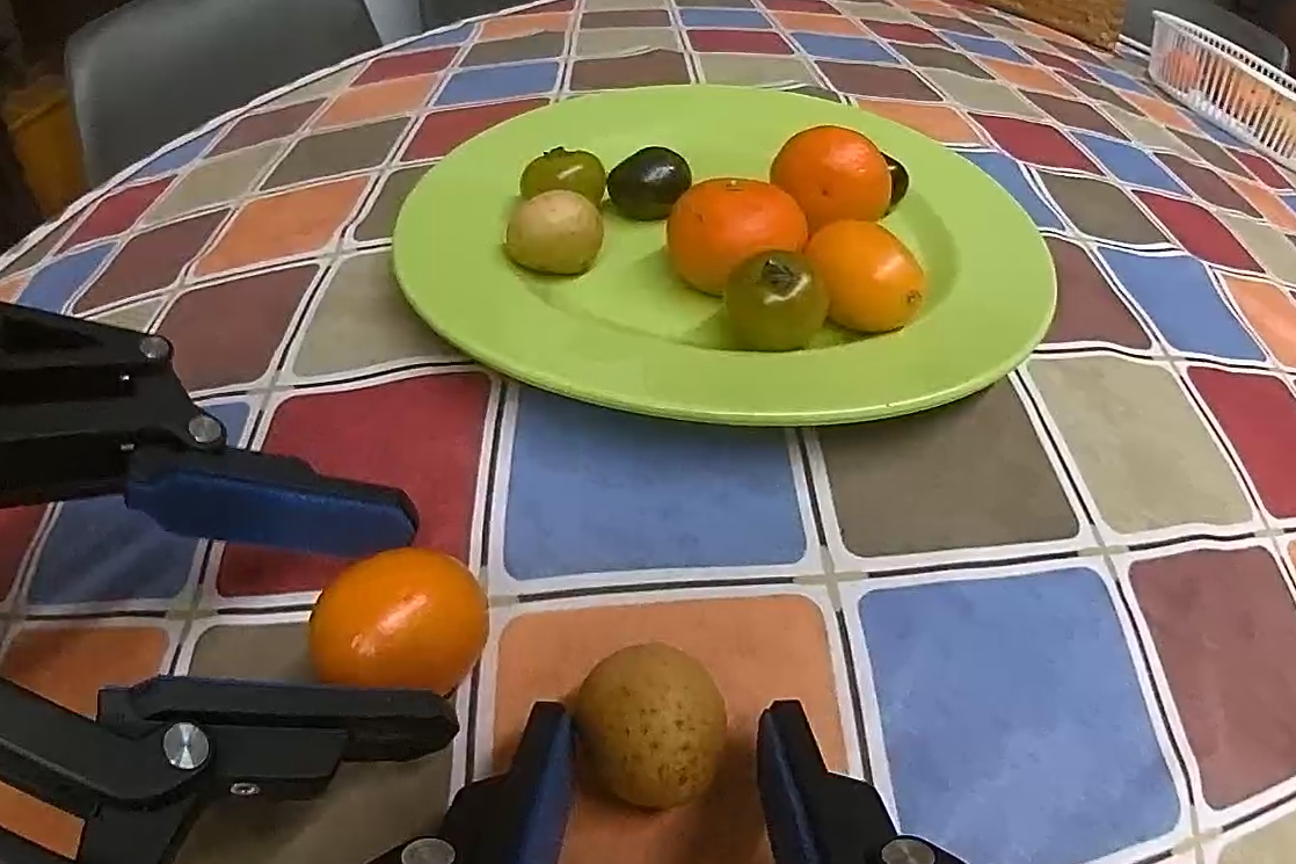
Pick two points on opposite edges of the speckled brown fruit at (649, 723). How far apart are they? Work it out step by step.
True size ≈ 2.9 cm
Edges: (631, 644), (670, 809)
Apparent size = √((670 - 631)² + (809 - 644)²) = 170 px
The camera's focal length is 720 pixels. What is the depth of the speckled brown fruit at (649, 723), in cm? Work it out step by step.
Depth = focal length · true size / apparent size = 720 · 2.9 / 170 = 12.3 cm
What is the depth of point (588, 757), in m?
0.123
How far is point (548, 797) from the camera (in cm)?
9.7
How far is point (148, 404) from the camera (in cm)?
11.1
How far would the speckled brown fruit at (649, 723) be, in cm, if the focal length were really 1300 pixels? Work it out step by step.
Depth = focal length · true size / apparent size = 1300 · 2.9 / 170 = 22.2 cm
